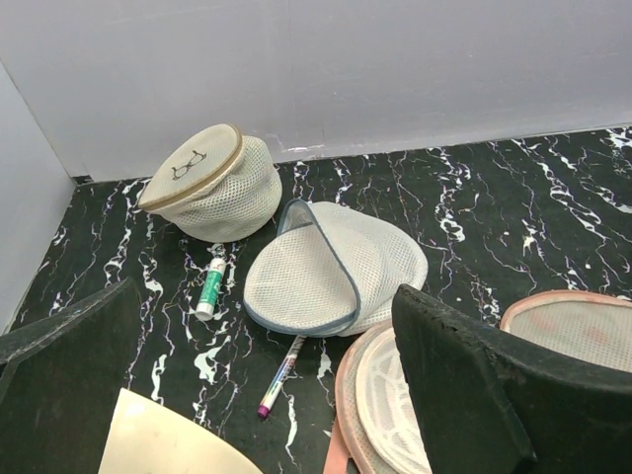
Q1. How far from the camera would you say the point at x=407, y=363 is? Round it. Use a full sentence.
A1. As far as I can tell, the point at x=407, y=363 is 0.14 meters from the camera.

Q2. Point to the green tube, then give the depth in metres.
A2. x=209, y=286, 0.49 meters

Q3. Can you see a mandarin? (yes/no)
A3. no

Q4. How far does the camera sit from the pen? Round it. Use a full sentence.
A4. The distance from the camera to the pen is 0.42 meters.

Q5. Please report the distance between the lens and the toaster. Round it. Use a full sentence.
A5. No toaster in view, so I can't say.

